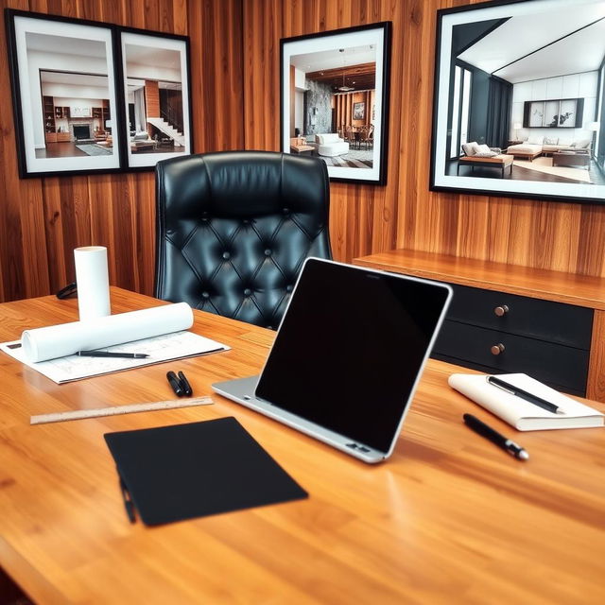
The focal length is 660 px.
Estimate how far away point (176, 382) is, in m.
1.29
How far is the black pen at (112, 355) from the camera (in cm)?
146.9
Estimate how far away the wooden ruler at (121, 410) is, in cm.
118.4
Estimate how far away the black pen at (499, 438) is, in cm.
108.0
